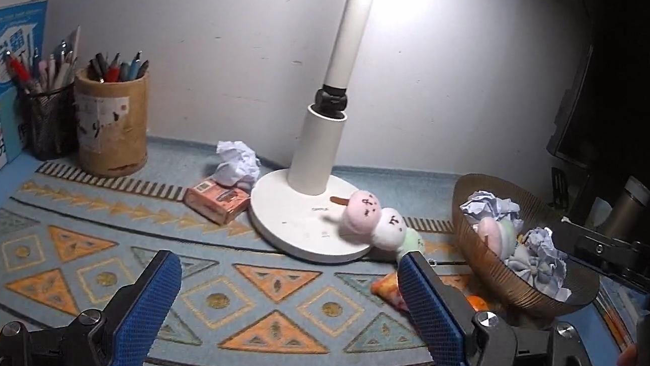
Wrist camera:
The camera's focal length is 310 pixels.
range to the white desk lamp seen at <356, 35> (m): 0.288
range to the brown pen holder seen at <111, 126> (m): 0.305
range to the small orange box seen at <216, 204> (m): 0.315
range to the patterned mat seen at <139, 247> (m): 0.264
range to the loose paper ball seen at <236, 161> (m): 0.340
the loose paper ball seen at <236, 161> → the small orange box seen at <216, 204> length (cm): 5.5
